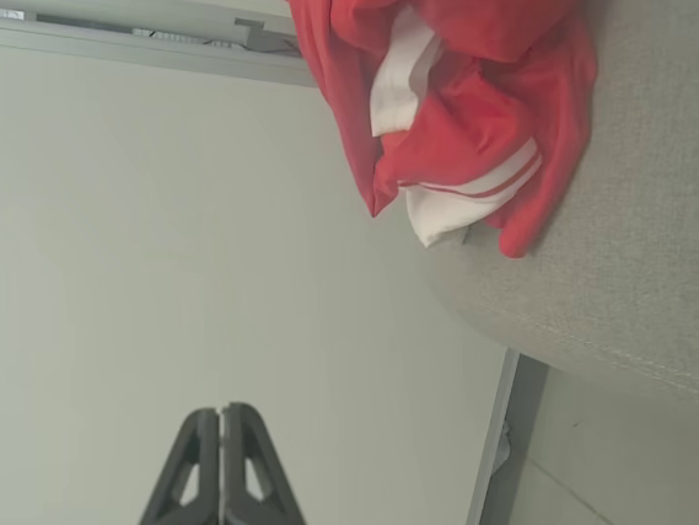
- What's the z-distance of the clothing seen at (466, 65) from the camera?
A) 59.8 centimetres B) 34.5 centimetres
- B
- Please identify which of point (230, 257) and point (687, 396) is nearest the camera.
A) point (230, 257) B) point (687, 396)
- B
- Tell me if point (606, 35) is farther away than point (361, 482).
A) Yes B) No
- B
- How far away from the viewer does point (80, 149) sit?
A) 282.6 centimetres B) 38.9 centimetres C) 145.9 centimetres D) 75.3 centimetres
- D
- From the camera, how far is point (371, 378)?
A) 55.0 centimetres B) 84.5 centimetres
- B
